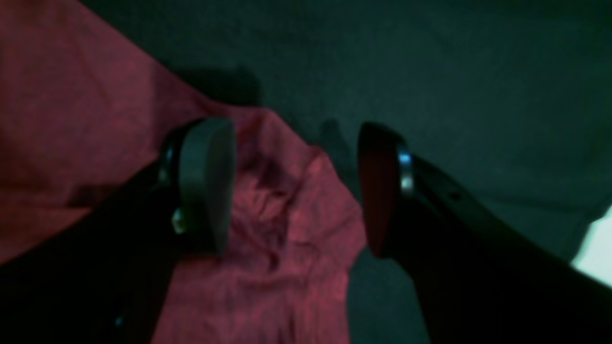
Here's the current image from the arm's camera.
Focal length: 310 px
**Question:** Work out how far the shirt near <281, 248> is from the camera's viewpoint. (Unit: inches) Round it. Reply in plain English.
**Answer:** Measured from the camera, the shirt near <281, 248> is 6 inches away.

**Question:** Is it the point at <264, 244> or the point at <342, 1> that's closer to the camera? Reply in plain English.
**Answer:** Of the point at <264, 244> and the point at <342, 1>, the camera is closer to the point at <342, 1>.

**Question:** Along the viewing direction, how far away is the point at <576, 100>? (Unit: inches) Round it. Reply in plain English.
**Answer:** The point at <576, 100> has a depth from the camera of 7 inches.

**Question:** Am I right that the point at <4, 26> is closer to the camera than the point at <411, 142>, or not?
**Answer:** yes

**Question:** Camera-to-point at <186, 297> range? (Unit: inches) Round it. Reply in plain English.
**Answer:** From the viewpoint of this photo, the point at <186, 297> is 6 inches away.

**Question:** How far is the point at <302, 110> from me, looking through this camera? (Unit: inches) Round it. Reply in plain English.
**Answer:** The point at <302, 110> has a depth from the camera of 5 inches.

